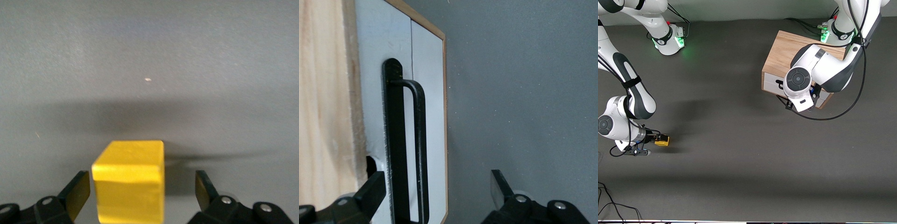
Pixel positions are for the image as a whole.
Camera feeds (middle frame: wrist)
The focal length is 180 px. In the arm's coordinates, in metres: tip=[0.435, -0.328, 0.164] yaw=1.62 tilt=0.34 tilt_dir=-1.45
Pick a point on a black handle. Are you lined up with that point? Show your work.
Black handle: pixel (404, 149)
Where the gripper would land: (475, 138)
Error right in the image ≈ -0.049 m
Error up in the image ≈ 0.020 m, after correcting for the viewing angle (in raw pixels, the point is below the landing spot)
Image right, in the arm's axes = (cos(yaw), sin(yaw)) = (cos(1.62), sin(1.62)) = (-0.049, 0.999)
Image up, in the arm's axes = (-sin(yaw), cos(yaw)) = (-0.999, -0.049)
Move = error right × image right + error up × image up = -0.049 × (-0.049, 0.999) + 0.020 × (-0.999, -0.049) = (-0.018, -0.050) m
Goal = tip + move = (0.435, -0.328) + (-0.018, -0.050) = (0.417, -0.378) m
Length of the move = √((-0.018)² + (-0.050)²) = 0.053 m
Lined up (within 0.02 m)? 0.053 ≥ 0.02, so no
